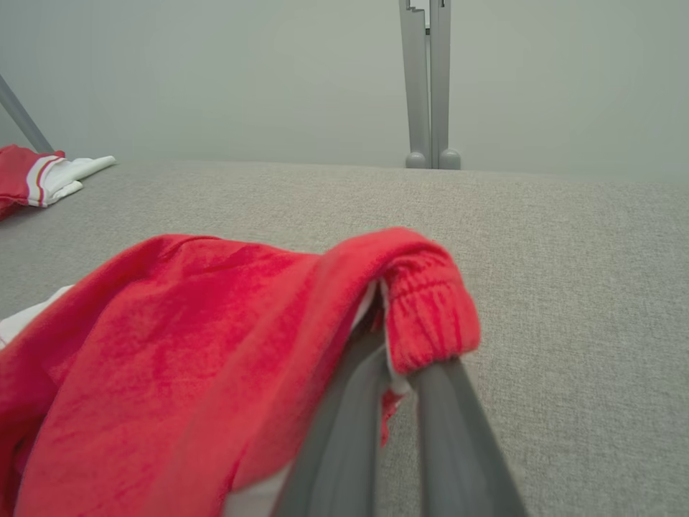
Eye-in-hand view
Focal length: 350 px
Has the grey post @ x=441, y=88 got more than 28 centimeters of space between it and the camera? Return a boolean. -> True
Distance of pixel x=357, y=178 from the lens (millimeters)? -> I'd say 363 millimeters.
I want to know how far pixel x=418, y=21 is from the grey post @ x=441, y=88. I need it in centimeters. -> That's roughly 10.2 centimeters.
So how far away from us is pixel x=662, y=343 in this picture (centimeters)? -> Somewhere near 16.7 centimeters.
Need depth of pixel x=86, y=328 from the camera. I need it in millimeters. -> It's 168 millimeters away.
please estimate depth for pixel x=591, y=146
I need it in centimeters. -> About 52.3 centimeters.
